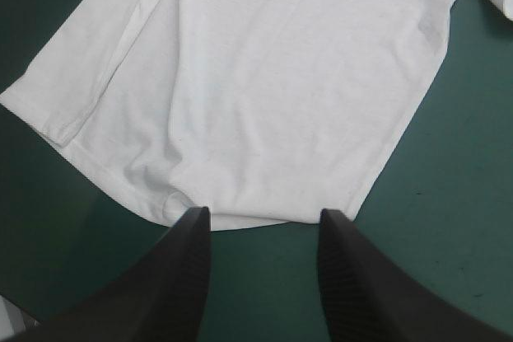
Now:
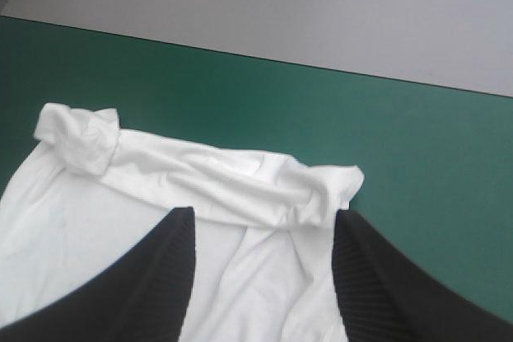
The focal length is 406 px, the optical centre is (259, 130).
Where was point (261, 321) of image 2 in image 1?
[433, 17]
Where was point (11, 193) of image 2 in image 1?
out of view
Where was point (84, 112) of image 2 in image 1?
out of view
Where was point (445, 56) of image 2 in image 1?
out of view
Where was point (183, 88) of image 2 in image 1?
out of view
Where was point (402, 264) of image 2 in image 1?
on the gripper
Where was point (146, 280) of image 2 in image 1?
on the gripper
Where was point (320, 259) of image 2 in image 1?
out of view
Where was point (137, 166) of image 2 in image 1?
out of view
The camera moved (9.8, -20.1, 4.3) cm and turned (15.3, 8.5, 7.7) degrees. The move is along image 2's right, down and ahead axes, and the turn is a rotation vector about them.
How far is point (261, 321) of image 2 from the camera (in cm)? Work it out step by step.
In image 1: (433, 17)
Lens distortion: small
With the camera's turn undone = (433, 17) rotated by (-15.3, -8.5, -7.7) degrees = (352, 114)
Parallax in y = 114 - 321 = -207 px
Pixels from centre = 114 - 130 = -16 px
Depth = (focal length * move down - pixels from centre * move ahead) / parallax = (406 * (-20.1) - (-16) * 4.3) / (-207) = (-8160.6 - (-68.8)) / (-207) = -8091.8 / (-207) = 39.1 cm
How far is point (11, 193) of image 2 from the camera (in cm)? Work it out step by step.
In image 1: out of view, so can't triangulate
Depth by eye ~ 48.5 cm
